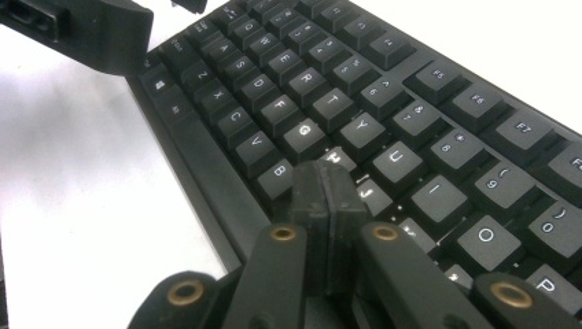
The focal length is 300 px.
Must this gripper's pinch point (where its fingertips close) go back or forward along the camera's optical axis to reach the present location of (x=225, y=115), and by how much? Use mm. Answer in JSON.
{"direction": "forward", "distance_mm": 29}

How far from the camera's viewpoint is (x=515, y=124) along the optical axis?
10.7cm

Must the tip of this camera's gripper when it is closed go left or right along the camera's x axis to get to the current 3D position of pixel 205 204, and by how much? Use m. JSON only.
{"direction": "left", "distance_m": 0.044}

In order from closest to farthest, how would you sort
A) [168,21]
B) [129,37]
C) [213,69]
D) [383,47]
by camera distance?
1. [129,37]
2. [383,47]
3. [213,69]
4. [168,21]

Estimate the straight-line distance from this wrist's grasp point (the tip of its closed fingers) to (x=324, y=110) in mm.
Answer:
34

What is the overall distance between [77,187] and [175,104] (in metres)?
0.072

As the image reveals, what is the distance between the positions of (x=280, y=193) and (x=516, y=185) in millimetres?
80

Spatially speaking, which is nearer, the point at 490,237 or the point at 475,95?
the point at 490,237

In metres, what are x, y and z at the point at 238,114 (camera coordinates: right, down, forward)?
(-0.024, -0.023, 0.139)

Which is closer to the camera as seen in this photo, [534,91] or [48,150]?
[534,91]

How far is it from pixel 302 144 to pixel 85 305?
116 mm

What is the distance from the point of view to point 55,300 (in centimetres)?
13.2

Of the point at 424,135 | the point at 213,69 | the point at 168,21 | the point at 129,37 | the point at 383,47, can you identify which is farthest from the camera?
the point at 168,21

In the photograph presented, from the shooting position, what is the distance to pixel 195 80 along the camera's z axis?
0.157 m

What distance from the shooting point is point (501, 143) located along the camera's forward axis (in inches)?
4.19

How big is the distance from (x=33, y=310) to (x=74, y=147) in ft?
0.292

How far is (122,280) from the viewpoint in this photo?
13.0cm

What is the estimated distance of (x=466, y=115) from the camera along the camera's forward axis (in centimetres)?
11.4

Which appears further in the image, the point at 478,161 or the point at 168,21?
the point at 168,21

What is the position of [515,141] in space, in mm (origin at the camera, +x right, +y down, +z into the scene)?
(79, -8, 104)

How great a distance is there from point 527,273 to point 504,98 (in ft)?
0.221

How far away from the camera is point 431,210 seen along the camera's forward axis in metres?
0.099

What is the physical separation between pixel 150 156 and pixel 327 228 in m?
0.125

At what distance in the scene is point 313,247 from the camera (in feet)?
0.245

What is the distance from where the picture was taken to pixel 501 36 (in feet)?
0.520

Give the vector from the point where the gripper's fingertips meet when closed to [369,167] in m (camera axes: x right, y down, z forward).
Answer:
(0.021, -0.005, 0.001)

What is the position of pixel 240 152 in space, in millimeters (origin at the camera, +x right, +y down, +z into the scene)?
(-21, -5, 128)
